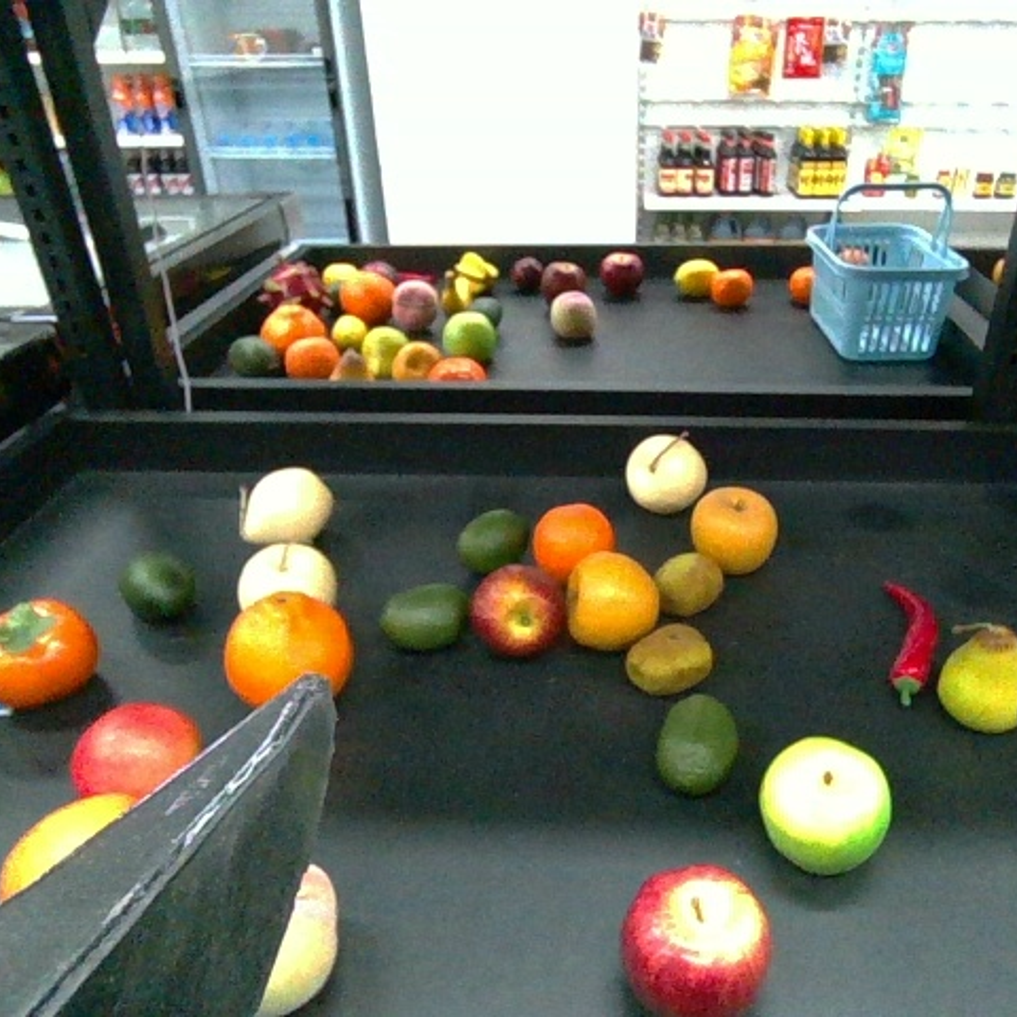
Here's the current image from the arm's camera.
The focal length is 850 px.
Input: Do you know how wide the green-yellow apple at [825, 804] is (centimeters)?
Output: ~8.1 centimeters
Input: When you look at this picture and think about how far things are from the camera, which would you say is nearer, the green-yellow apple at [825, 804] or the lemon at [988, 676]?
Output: the green-yellow apple
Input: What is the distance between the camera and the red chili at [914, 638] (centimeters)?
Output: ~71.7 centimeters
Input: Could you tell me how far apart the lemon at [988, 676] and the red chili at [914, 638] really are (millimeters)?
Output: ~92 millimeters
